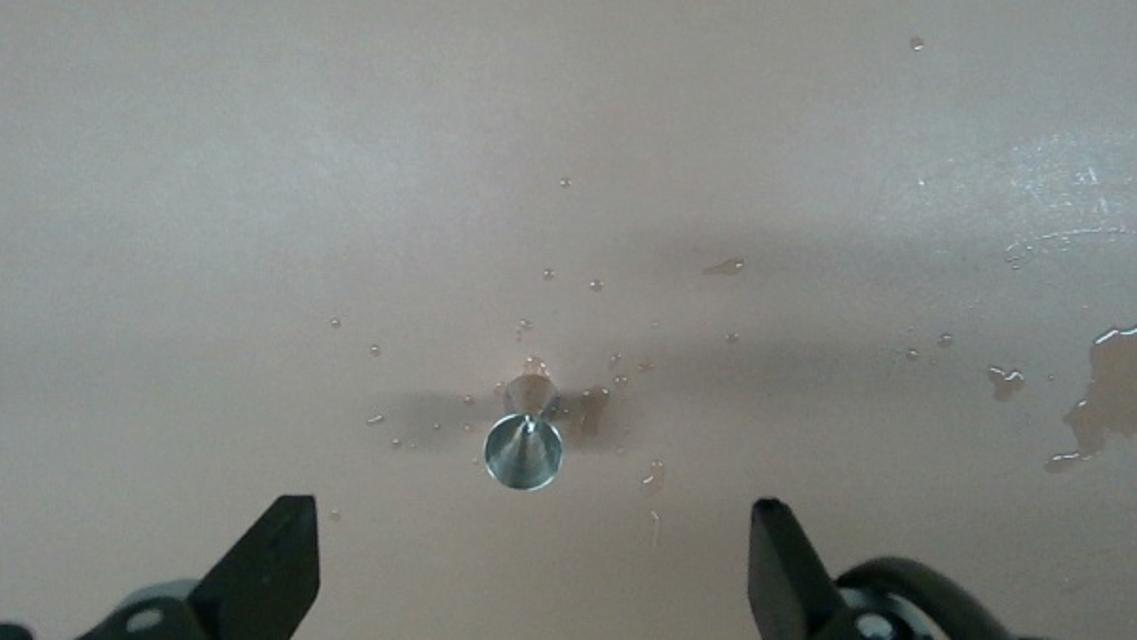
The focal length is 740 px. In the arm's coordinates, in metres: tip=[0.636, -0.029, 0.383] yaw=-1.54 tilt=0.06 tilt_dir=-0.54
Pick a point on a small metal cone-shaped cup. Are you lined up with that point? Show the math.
Small metal cone-shaped cup: pixel (521, 447)
Spot straight below the gripper: (551, 325)
Gap right in the image: about -0.019 m
Gap up in the image: about -0.062 m
Image right, in the arm's axes = (cos(yaw), sin(yaw)) = (cos(-1.54), sin(-1.54)) = (0.031, -1.000)
Image up, in the arm's axes = (-sin(yaw), cos(yaw)) = (1.000, 0.031)
Move = gap right * image right + gap up * image up = -0.019 * (0.031, -1.000) + (-0.062) * (1.000, 0.031) = (-0.063, 0.017) m
New position = tip + move = (0.636, -0.029) + (-0.063, 0.017) = (0.573, -0.012) m
Length of the move = sqrt((-0.063)^2 + 0.017^2) = 0.065 m
Lined up (within 0.02 m)? 0.065 >= 0.02, so no
